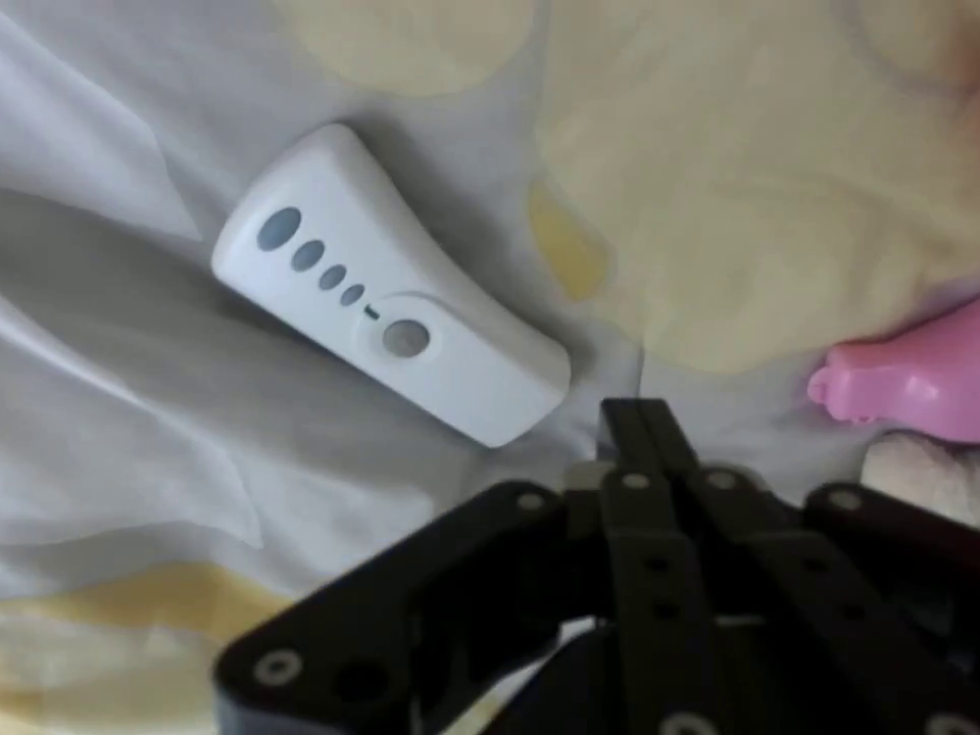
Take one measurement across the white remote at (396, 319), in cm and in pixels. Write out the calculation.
Real span ≈ 12.8 cm
Edge pixels: (259, 178), (512, 438)
Span in the image = sqrt((512 - 259)^2 + (438 - 178)^2) = 363 px
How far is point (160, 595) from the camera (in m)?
0.29
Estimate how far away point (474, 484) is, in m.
0.30
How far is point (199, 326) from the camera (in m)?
0.25
